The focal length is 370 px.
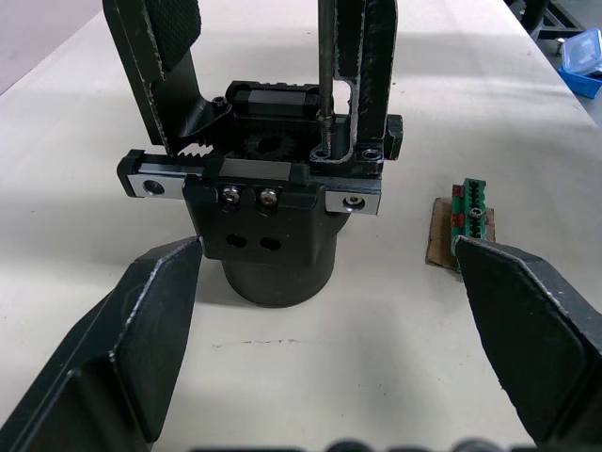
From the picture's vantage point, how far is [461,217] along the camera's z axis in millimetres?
158

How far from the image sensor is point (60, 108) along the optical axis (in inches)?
9.68

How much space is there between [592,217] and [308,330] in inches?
5.69

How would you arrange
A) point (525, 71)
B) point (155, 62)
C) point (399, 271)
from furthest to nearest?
point (525, 71) > point (399, 271) > point (155, 62)

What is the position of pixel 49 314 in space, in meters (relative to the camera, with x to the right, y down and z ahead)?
(-0.098, 0.036, 0.144)

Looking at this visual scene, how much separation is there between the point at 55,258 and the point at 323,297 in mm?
118

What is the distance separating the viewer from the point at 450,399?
0.387 ft

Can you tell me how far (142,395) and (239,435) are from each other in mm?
64

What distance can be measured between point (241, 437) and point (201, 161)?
0.085 meters

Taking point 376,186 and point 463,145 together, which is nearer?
point 376,186

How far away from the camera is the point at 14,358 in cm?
13.3

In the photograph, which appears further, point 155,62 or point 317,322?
point 317,322

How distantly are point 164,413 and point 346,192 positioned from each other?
2.56 inches

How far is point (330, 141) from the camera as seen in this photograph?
0.102 m

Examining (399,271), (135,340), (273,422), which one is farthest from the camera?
(399,271)

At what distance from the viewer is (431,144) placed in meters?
0.208

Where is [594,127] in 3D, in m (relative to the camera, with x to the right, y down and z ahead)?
(0.176, -0.056, 0.217)

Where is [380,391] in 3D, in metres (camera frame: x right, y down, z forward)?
(0.027, 0.056, 0.121)

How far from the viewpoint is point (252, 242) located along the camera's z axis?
10.1 centimetres

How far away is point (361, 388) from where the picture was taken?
4.80 inches

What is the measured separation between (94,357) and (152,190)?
60mm

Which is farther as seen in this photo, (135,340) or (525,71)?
(525,71)

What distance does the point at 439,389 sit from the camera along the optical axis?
12.0 cm
